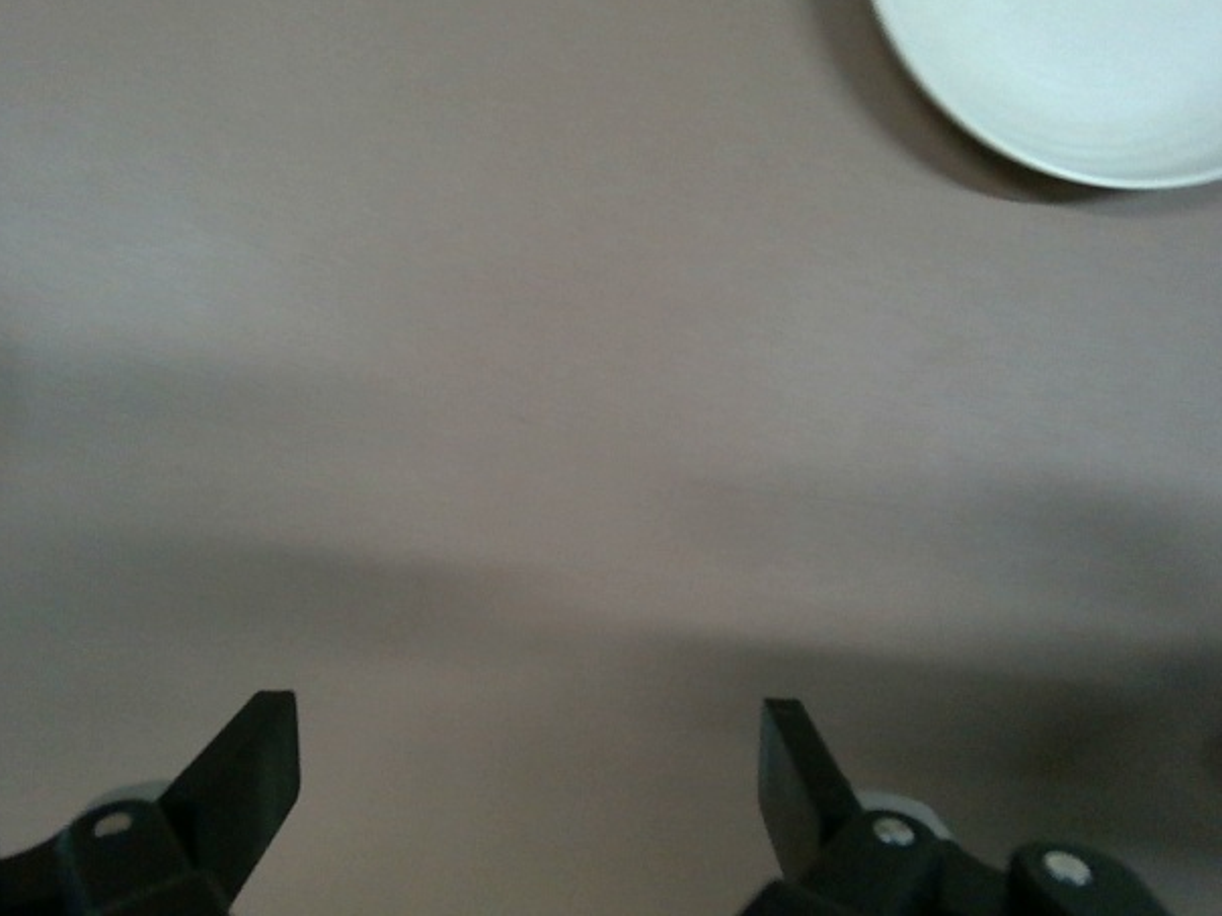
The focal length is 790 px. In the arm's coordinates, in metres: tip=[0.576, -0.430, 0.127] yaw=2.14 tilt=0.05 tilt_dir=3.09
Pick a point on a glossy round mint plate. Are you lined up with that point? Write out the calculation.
Glossy round mint plate: at (1071, 53)
Spot straight below the gripper: (543, 585)
Gap right in the picture ≈ 0.196 m
Gap up in the picture ≈ 0.191 m
Picture right, in the arm's axes = (cos(yaw), sin(yaw)) = (cos(2.14), sin(2.14)) = (-0.539, 0.842)
Picture up, in the arm's axes = (-sin(yaw), cos(yaw)) = (-0.842, -0.539)
Move = gap right × picture right + gap up × picture up = 0.196 × (-0.539, 0.842) + 0.191 × (-0.842, -0.539) = (-0.266, 0.062) m
Goal = tip + move = (0.576, -0.430) + (-0.266, 0.062) = (0.310, -0.368) m
Distance to move = √((-0.266)² + 0.062²) = 0.273 m
Lined up (within 0.02 m)? 0.273 ≥ 0.02, so no
